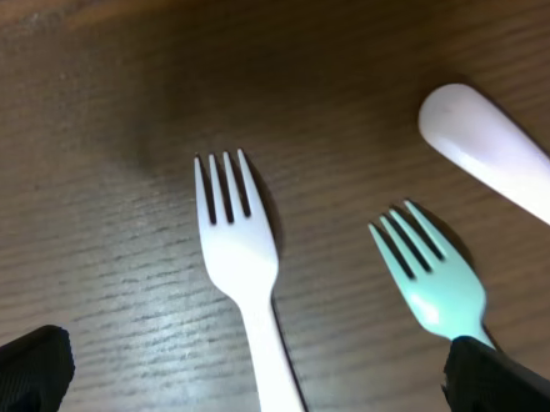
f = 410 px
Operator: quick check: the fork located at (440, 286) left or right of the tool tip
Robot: right
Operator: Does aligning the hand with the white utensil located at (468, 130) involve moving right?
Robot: yes
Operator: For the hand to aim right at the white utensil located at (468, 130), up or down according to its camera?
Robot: up
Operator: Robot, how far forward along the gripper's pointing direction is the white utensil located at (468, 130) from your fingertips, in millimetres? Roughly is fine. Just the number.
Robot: 67
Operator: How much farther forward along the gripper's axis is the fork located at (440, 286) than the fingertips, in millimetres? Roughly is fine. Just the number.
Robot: 48
